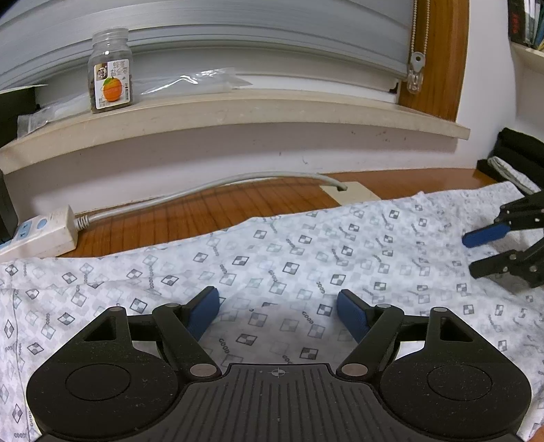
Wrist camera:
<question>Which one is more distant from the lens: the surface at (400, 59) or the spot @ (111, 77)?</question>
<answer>the surface at (400, 59)</answer>
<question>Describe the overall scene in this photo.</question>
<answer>A pale cloth with a repeating pattern of small grey diamonds is spread loosely over a brown wooden surface. Behind it is a light-coloured ledge holding a clear jar with a label and some clear plastic, and a light-coloured cable runs along the wood from a small white box. Black gripper parts are visible in the foreground, and another dark gripper-like tip reaches in from the right.</answer>
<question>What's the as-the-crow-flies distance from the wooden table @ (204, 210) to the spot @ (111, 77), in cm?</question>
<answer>approximately 16.5cm</answer>
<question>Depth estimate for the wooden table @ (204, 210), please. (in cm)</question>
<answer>approximately 25.8cm</answer>
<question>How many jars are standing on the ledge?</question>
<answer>There is one jar on the ledge.</answer>
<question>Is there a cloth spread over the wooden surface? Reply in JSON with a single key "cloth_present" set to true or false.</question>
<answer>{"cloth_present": true}</answer>
